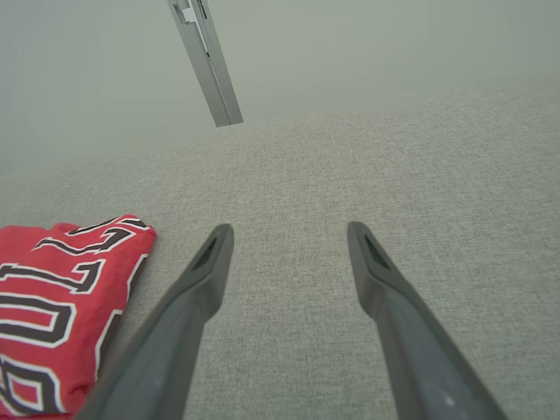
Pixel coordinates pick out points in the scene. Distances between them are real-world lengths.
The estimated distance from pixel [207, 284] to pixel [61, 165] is 18.1 inches.
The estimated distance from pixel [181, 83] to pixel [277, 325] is 25.7 inches.
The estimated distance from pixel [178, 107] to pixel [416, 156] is 24.3 inches.
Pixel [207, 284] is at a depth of 3.2 inches.
